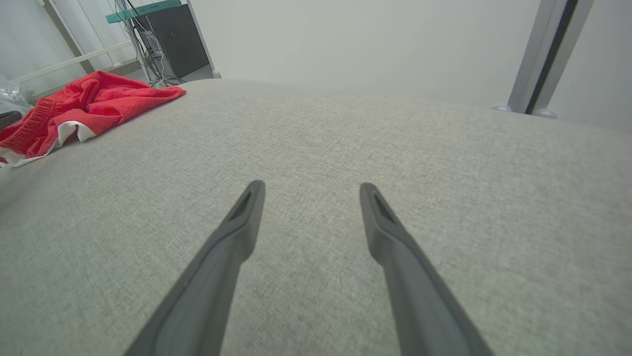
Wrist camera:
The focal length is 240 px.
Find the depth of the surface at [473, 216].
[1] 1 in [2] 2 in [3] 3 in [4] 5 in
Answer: [4]
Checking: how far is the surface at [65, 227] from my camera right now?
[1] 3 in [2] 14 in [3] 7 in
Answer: [3]
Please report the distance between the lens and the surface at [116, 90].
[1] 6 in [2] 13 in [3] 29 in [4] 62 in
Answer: [2]
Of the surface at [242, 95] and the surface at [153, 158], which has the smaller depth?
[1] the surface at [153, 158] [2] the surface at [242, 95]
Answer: [1]
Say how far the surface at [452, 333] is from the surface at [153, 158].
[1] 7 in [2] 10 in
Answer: [2]
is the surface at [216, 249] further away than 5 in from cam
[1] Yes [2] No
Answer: [2]
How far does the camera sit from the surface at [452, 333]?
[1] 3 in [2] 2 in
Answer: [2]
